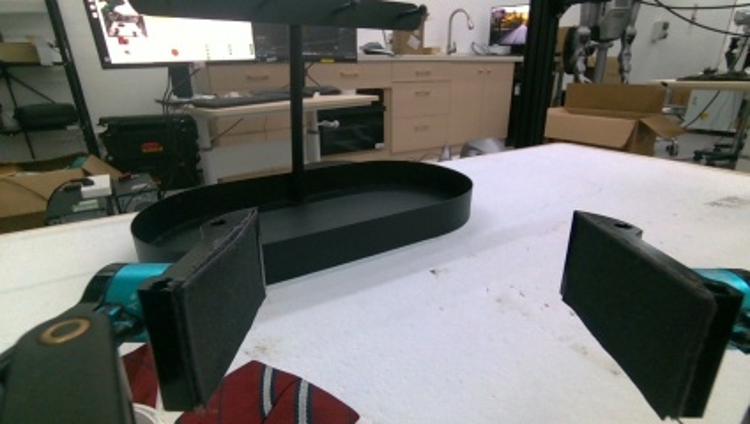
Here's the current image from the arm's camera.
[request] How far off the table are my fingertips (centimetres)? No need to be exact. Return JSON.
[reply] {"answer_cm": 9}
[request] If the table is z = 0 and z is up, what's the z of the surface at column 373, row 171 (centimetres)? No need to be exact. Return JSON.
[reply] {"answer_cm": 2}
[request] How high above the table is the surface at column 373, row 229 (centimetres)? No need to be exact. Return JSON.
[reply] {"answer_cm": 2}
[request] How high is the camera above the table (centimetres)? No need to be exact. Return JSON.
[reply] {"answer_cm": 14}
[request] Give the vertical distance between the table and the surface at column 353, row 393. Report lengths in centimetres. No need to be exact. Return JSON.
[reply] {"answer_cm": 0}
